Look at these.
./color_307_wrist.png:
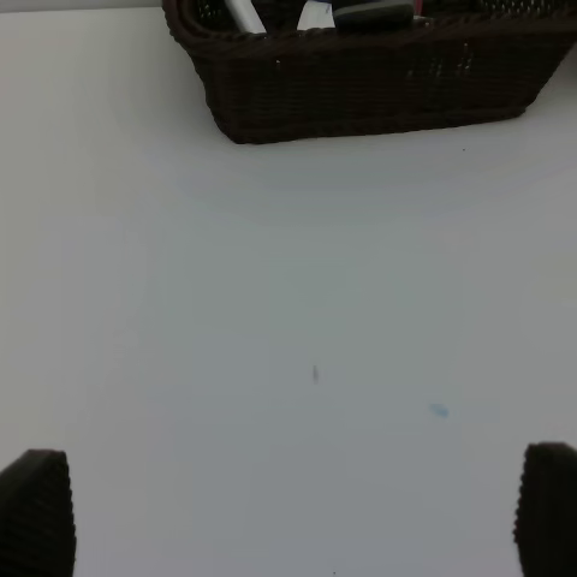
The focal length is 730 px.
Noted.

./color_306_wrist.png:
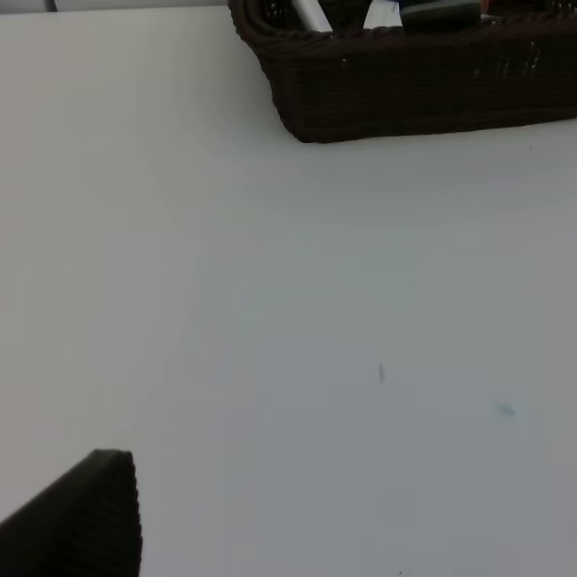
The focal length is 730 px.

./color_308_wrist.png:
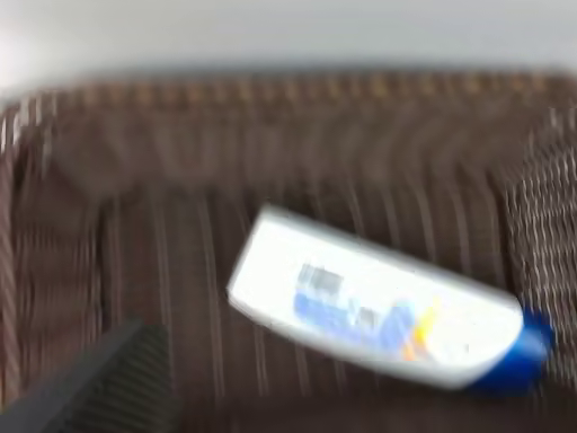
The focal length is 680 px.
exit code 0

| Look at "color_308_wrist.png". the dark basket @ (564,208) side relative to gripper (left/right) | right |
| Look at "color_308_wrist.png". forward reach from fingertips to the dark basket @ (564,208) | 10 in |
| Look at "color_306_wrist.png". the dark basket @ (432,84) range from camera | 16 in |
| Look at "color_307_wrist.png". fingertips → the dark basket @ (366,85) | 15 in |
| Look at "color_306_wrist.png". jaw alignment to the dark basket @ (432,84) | 2 in right; 1 in up |
